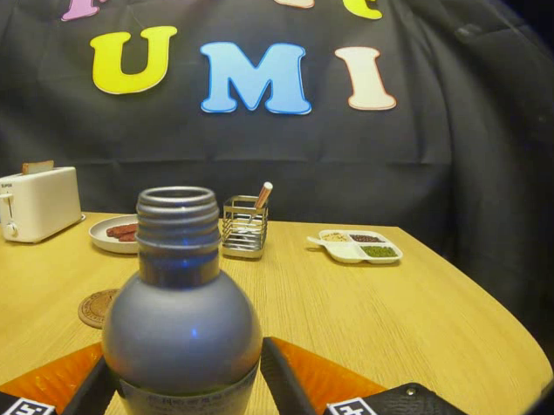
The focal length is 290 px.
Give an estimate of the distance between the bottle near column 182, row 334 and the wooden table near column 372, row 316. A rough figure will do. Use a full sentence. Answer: The bottle near column 182, row 334 and the wooden table near column 372, row 316 are 29 cm apart.
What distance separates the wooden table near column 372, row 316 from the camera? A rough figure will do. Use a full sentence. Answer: From the viewpoint of this photo, the wooden table near column 372, row 316 is 31 cm away.
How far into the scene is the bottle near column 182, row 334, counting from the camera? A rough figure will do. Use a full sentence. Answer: The bottle near column 182, row 334 has a depth from the camera of 8 cm.
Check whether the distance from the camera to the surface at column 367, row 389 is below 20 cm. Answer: yep
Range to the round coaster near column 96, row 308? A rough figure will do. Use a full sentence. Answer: The estimated depth of the round coaster near column 96, row 308 from the camera is 26 cm.
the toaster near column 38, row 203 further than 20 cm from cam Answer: yep
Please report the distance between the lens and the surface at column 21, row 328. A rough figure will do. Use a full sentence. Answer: The distance between the lens and the surface at column 21, row 328 is 19 cm.
